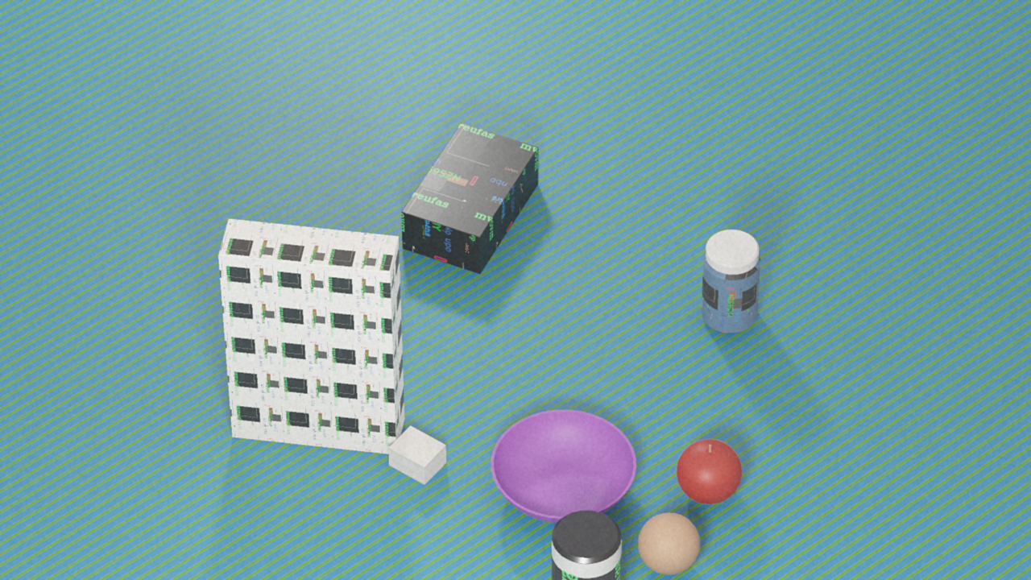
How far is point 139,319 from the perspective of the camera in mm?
4895

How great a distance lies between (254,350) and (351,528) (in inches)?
8.70

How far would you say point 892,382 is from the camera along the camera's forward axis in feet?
15.827

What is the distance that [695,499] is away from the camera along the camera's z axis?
4677mm

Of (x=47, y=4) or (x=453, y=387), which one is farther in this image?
(x=47, y=4)

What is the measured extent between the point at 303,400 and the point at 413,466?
0.141 m

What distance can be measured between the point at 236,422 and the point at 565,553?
1.493 feet

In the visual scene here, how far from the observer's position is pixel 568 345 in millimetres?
4865

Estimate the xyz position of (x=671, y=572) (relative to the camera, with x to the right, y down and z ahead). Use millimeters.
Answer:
(167, 303, 4602)

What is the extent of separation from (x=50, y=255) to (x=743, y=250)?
80.9 cm

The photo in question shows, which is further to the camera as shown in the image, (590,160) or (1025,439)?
(590,160)

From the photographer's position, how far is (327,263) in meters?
4.549

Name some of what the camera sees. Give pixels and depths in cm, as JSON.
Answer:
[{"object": "bowl", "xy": [563, 464], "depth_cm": 473.5}, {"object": "box", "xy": [469, 198], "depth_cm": 494.1}]

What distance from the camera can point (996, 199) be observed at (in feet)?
16.485

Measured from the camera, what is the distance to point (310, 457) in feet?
15.578

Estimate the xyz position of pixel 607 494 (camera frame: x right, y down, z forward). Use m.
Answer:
(0.101, 0.224, 4.698)

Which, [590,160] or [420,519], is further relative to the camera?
[590,160]

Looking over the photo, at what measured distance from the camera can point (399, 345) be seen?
4.683 metres
